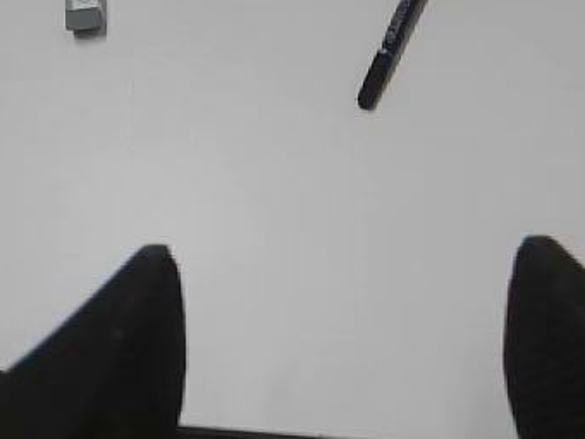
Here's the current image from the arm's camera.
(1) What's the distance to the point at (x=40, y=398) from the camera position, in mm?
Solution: Maybe 84 mm.
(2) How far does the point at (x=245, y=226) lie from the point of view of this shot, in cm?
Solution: Depth: 35.4 cm.
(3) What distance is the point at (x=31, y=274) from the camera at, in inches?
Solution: That's 13.9 in.
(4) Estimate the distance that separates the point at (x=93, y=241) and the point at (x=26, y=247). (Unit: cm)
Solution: About 2.7 cm apart.
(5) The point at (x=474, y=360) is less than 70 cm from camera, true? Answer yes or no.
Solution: yes
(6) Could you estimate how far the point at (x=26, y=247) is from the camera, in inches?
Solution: About 14.1 in.
